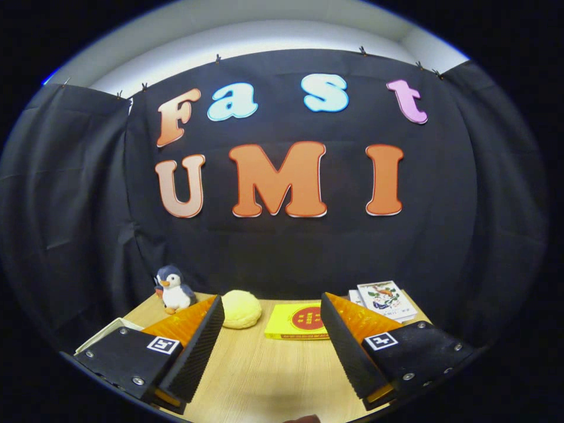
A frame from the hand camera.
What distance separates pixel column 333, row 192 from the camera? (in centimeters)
68.8 centimetres
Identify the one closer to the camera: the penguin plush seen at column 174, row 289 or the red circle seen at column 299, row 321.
the red circle
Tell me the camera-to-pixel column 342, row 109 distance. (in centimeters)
63.6 centimetres
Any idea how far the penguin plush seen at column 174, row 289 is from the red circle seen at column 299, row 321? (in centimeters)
46.3 centimetres
